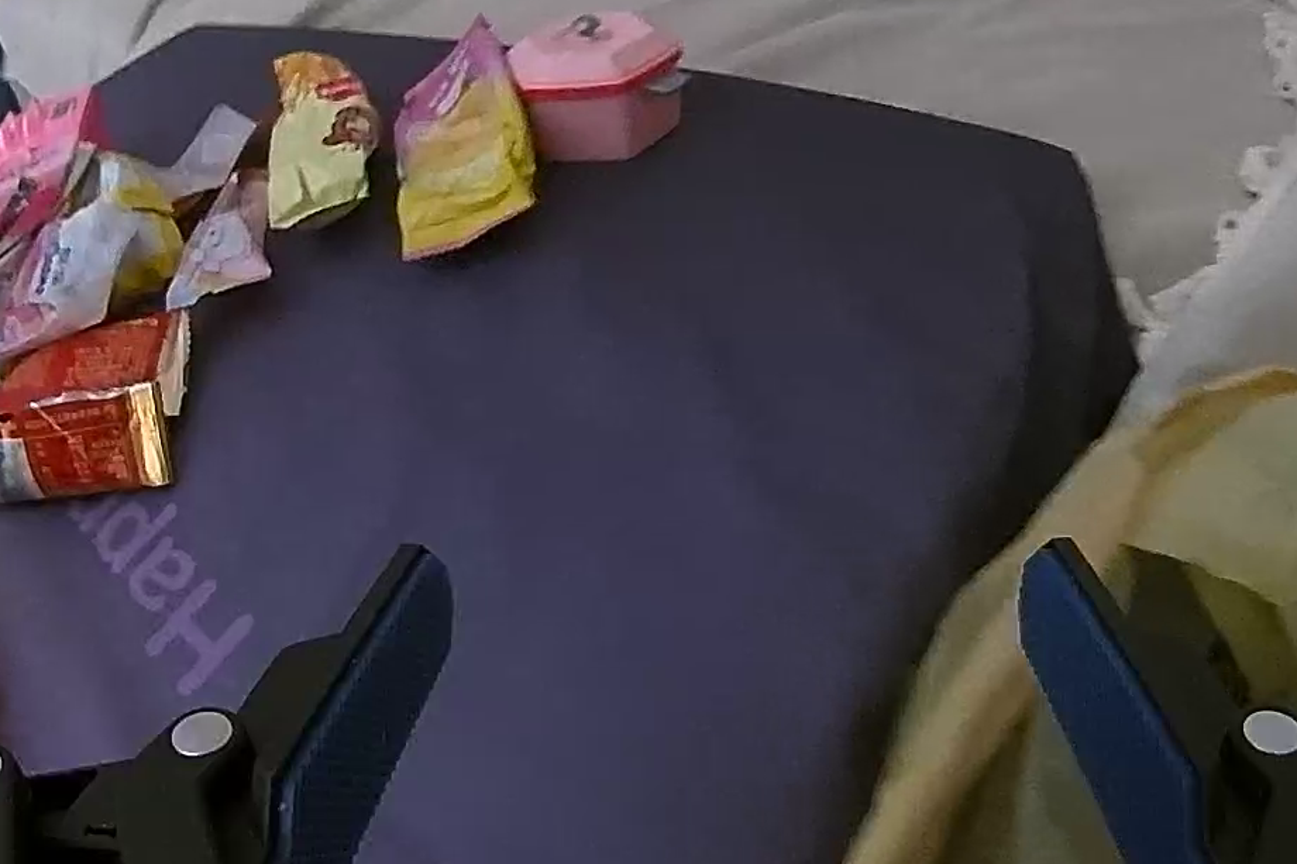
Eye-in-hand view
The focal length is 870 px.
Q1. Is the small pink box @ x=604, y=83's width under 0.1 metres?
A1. Yes

